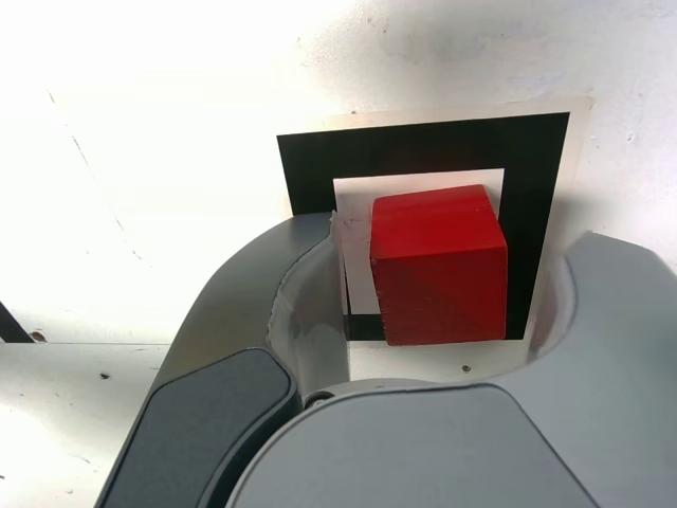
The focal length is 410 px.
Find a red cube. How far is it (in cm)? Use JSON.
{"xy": [438, 254], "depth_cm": 12.4}
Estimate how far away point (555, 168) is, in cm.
14.3
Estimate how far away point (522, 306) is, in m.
0.18
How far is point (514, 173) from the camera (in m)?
0.15
